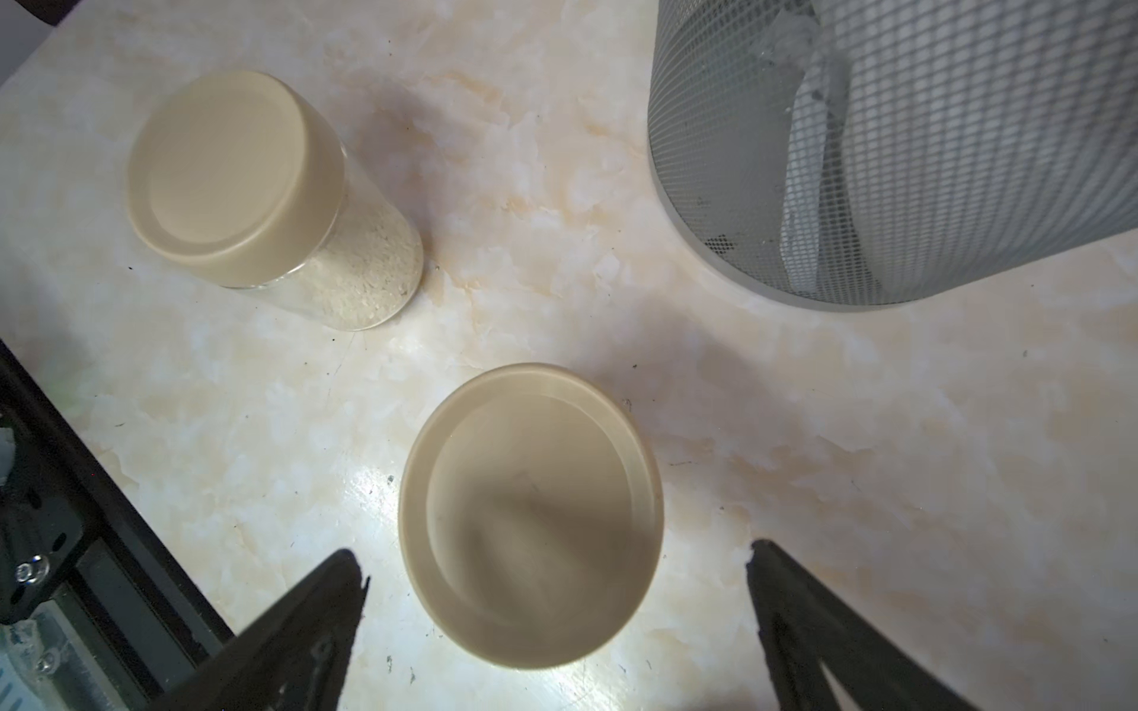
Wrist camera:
How broad is the beige lid at (235, 171)?
(a) 0.051 meters
(b) 0.084 meters

b

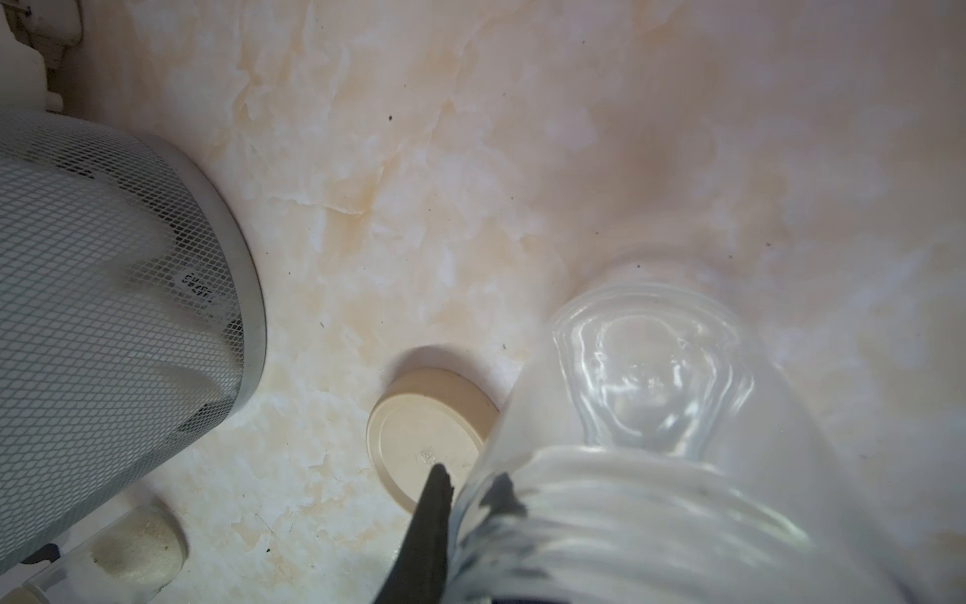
How broad is the lid at (434, 416)?
(a) 0.137 meters
(b) 0.062 meters

b

